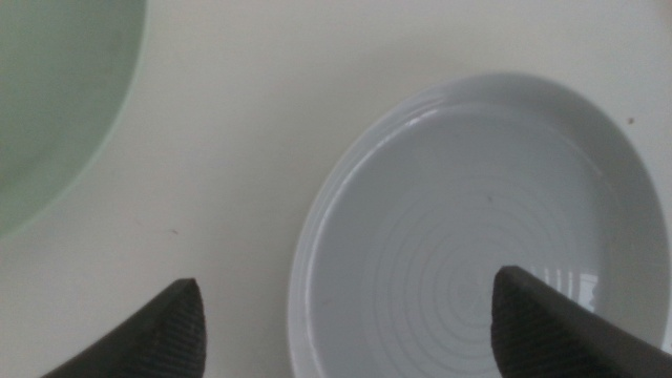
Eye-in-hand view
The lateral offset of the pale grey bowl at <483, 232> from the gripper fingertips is 6 cm to the right.
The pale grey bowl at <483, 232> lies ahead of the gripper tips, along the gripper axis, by 9 cm.
